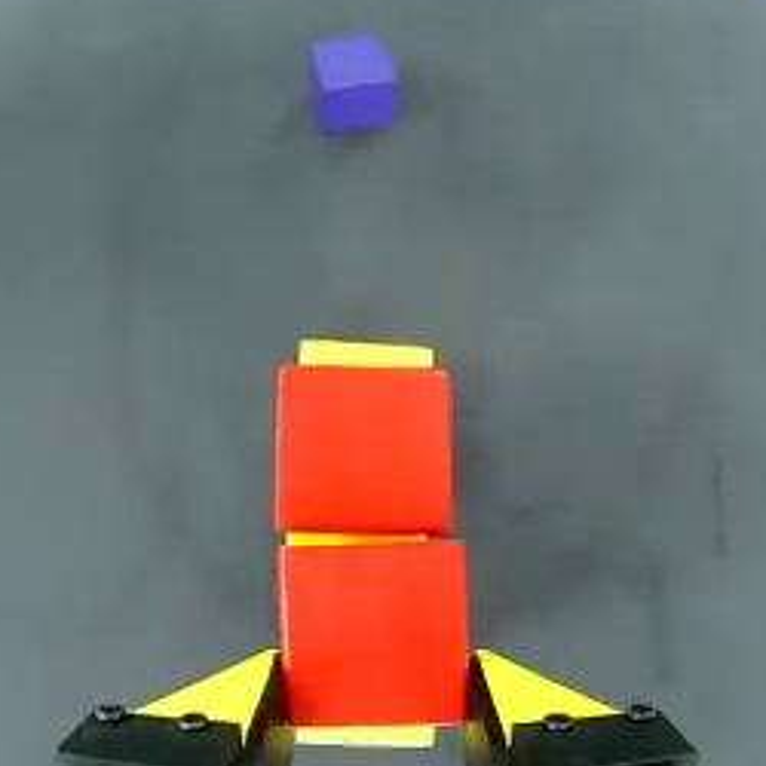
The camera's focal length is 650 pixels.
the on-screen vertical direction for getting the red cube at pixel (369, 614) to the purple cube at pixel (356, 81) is up
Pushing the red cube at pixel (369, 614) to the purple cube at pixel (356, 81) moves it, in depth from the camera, farther
